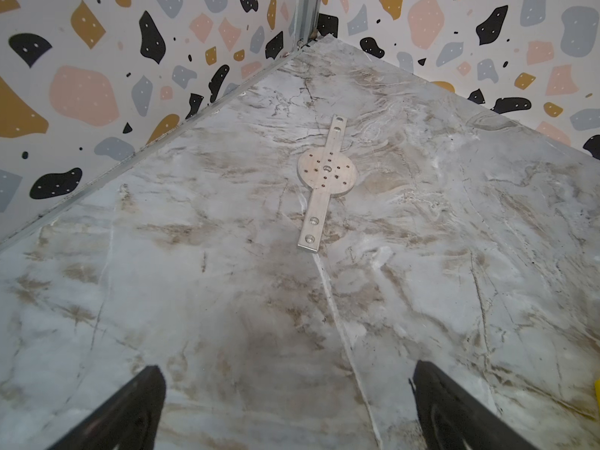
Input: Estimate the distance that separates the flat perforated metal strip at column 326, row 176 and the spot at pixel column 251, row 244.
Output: 111 millimetres
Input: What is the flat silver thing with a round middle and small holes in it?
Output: A flat metal bracket or plate
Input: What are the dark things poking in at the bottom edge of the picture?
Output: Gripper fingers
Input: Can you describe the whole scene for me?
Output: A flat metal piece with a round center and two straight arms lies on a grey and white marble-patterned surface with brown veins. Behind it are white panels with a terrazzo-style pattern of orange, black, pink and grey shapes, meeting at a corner. Two dark gripper fingers show at the bottom edge, and a bit of something yellow is at the right edge.
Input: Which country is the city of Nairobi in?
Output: Kenya
